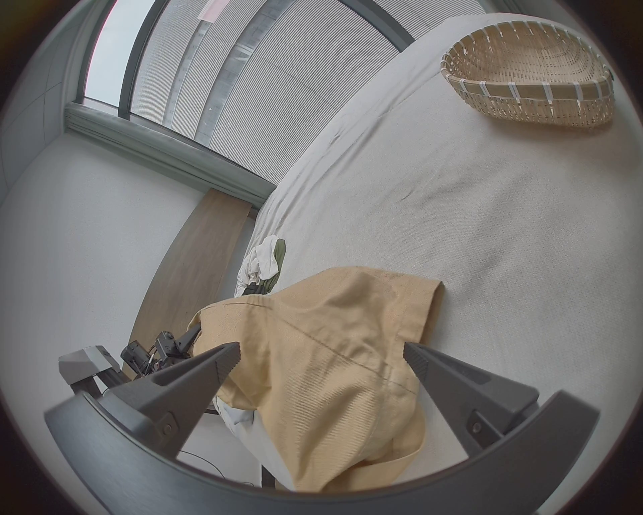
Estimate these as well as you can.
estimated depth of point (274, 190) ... 129.6 centimetres.
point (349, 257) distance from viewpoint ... 28.0 centimetres.
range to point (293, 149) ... 112.7 centimetres.
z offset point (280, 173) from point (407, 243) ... 105.6 centimetres.
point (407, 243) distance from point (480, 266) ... 8.9 centimetres.
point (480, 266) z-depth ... 12.0 centimetres.
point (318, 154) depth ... 69.2 centimetres.
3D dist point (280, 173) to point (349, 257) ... 122.5 centimetres.
